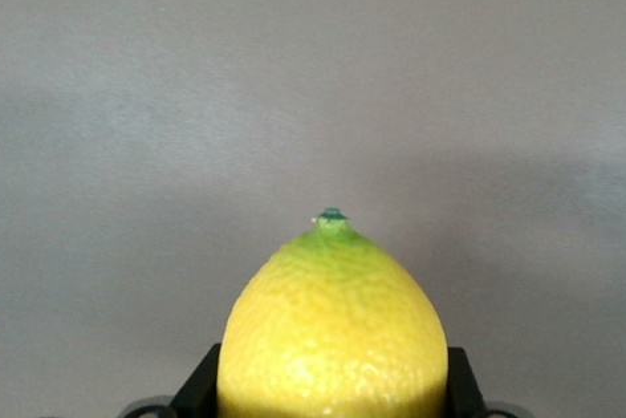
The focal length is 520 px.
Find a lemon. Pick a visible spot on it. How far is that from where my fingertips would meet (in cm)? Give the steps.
Where the fingertips would meet: pixel (337, 384), depth: about 16.4 cm
Lemon: pixel (332, 386), depth: about 11.5 cm
Ahead = object depth - fingertip depth = 11.5 - 16.4 = -4.9 cm
Right of the fingertips: about 0.2 cm
Down from the fingertips: about -1.8 cm
Straight-line distance = sqrt(ahead^2 + right^2 + down^2) = sqrt((-4.9)^2 + 0.2^2 + (-1.8)^2) = 5.2 cm
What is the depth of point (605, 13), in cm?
24.4
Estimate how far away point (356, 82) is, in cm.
24.5
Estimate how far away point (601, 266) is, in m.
0.252
